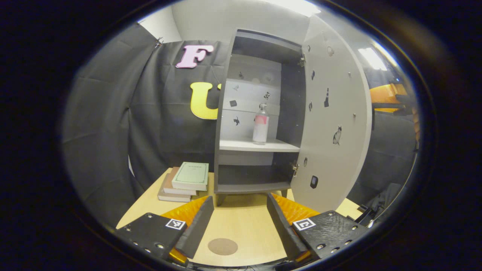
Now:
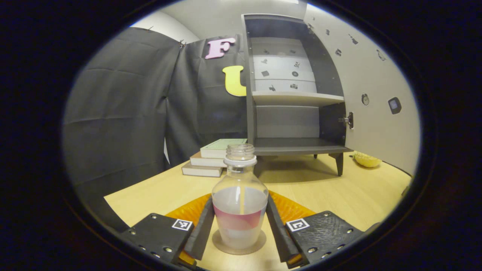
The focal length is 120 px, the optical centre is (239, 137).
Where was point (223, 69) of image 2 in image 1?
[191, 84]
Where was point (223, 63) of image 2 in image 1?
[193, 76]
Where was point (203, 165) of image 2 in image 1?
[175, 193]
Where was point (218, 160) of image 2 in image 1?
[188, 191]
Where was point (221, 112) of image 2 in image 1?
[184, 133]
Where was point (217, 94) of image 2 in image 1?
[181, 113]
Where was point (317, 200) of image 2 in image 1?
[266, 222]
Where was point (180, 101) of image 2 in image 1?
[144, 115]
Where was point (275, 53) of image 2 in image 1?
[249, 79]
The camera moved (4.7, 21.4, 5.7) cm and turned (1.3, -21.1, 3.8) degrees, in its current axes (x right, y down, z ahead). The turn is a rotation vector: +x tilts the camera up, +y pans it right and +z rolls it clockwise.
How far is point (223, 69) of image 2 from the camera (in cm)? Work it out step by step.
Same point in image 1: (191, 84)
Lens distortion: too large to triangulate
Estimated depth ≈ 85.8 cm
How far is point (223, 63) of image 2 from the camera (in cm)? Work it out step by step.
Same point in image 1: (193, 76)
Lens distortion: too large to triangulate
Estimated depth ≈ 86.9 cm
